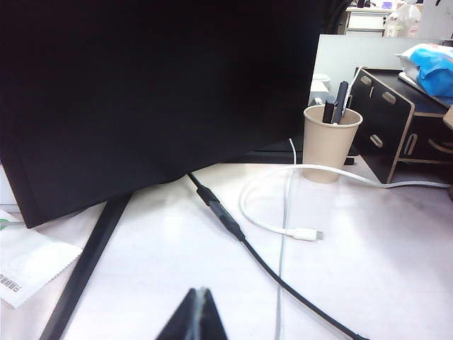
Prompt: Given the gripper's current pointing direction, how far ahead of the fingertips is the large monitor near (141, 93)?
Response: Approx. 0.230 m.

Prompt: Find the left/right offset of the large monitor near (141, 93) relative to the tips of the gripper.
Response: About 0.077 m left.

